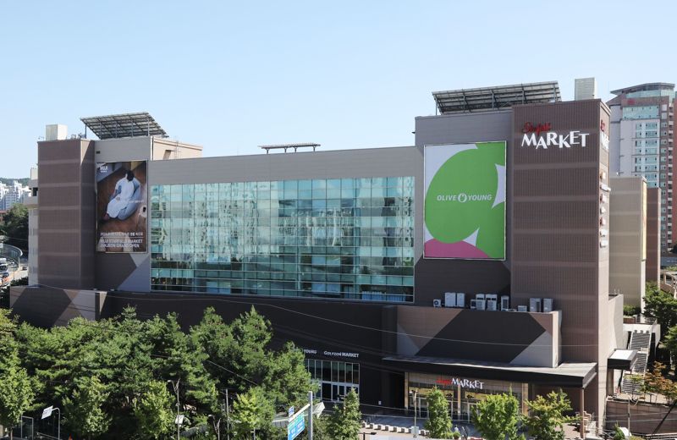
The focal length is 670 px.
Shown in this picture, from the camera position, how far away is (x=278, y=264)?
79.9m

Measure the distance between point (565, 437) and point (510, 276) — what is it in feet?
53.0

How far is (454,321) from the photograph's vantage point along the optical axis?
6588cm

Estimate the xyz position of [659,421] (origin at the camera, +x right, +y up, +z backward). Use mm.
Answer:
(30331, -19062, -63625)

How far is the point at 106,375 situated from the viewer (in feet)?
174

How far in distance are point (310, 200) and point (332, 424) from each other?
32.8 m

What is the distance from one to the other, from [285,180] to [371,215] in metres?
11.6

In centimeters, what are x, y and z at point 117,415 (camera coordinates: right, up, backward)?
(-1753, -1552, -5338)

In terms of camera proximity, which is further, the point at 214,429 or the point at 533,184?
the point at 533,184

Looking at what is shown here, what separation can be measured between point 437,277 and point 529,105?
19.8 m

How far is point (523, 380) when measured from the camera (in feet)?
198

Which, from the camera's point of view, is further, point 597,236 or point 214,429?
point 597,236

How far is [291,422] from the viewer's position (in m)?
37.7

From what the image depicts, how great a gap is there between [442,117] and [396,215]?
1161 centimetres

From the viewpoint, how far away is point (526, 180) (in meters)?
65.6

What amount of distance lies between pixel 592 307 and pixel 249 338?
32.5 meters

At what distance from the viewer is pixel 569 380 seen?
58.8 m

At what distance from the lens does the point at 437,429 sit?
5266cm

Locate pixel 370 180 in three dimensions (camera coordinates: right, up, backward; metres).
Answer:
(3.53, 4.37, -74.88)

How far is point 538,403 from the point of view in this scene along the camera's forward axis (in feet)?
170

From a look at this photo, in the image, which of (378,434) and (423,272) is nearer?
(378,434)
